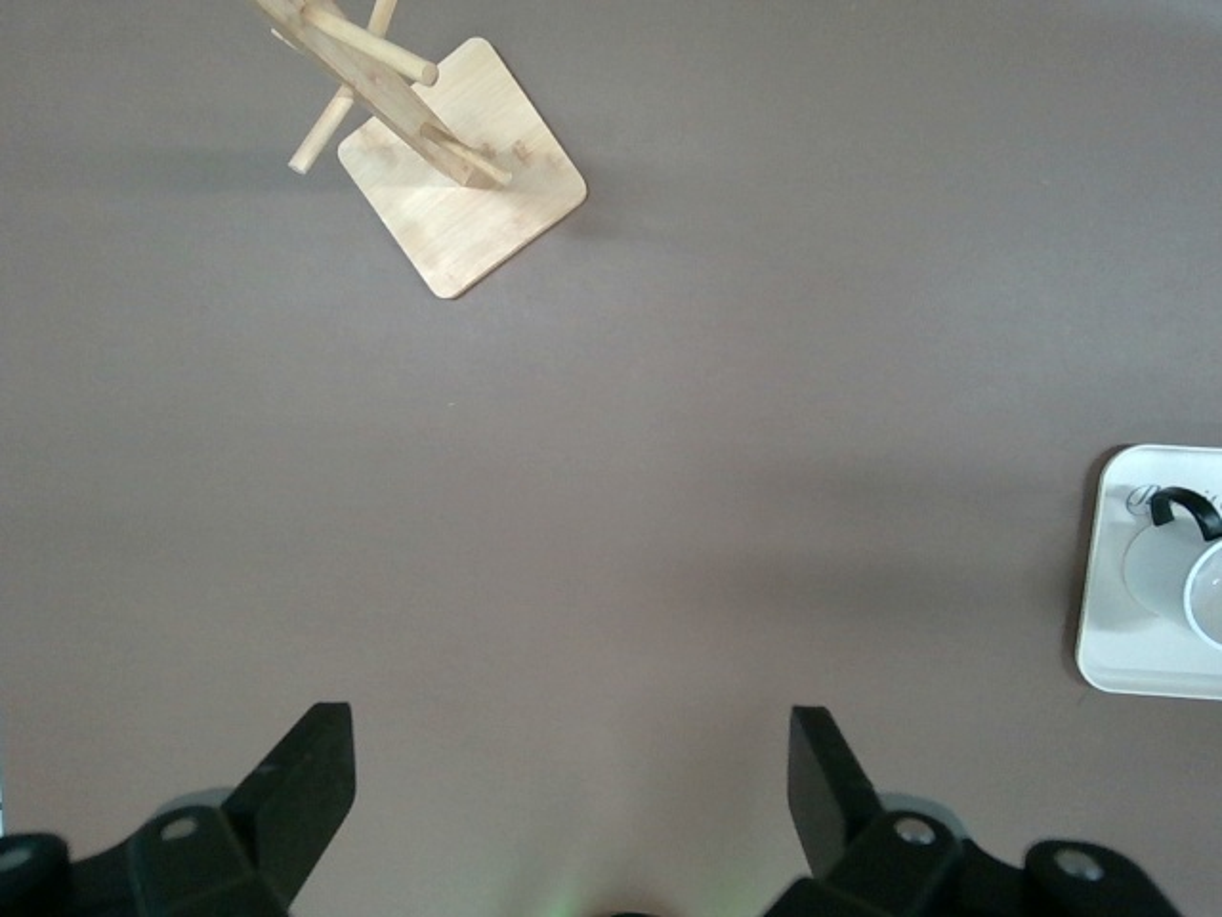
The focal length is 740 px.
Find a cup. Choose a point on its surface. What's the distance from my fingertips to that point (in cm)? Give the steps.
Where the fingertips would meet: pixel (570, 746), depth ≈ 16.4 cm
Cup: pixel (1173, 558), depth ≈ 58.3 cm
Forward = object depth - fingertip depth = 58.3 - 16.4 = 41.9 cm
Right of the fingertips ≈ 45.2 cm
Down from the fingertips ≈ 1.1 cm
Total distance = √(forward² + right² + down²) = √(41.9² + 45.2² + 1.1²) = 61.6 cm
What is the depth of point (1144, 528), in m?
0.63
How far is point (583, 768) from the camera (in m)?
0.70
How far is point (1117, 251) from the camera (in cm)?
61.0
